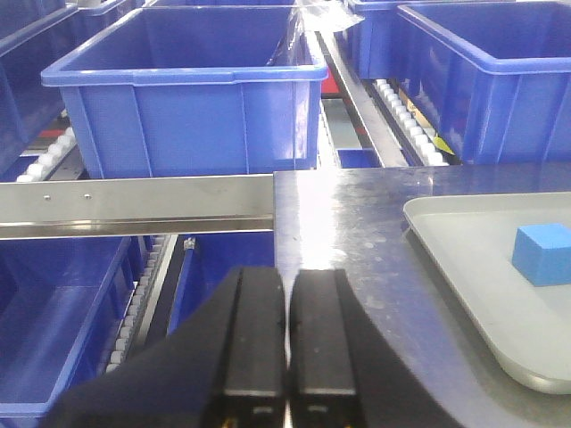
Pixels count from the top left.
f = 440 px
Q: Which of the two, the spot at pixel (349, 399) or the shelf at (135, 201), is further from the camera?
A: the shelf at (135, 201)
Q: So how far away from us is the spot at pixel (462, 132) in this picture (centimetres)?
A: 64.9 centimetres
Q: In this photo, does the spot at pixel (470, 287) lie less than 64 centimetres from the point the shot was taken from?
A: yes
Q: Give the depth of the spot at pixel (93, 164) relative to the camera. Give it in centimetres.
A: 61.5 centimetres
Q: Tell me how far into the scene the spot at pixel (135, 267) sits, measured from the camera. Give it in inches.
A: 41.7 inches
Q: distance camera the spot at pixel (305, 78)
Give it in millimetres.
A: 549 millimetres
